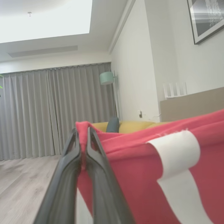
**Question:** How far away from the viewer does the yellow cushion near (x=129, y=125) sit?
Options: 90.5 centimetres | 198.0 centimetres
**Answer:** 198.0 centimetres

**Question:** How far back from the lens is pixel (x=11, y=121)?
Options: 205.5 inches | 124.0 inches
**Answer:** 124.0 inches

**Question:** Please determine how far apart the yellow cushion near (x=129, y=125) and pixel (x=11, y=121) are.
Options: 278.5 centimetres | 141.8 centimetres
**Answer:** 278.5 centimetres

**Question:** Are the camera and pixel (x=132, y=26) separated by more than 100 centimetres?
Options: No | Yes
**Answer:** Yes

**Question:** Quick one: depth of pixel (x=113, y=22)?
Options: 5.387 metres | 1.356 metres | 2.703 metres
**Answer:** 2.703 metres

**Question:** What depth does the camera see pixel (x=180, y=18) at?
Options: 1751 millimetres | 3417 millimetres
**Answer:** 1751 millimetres

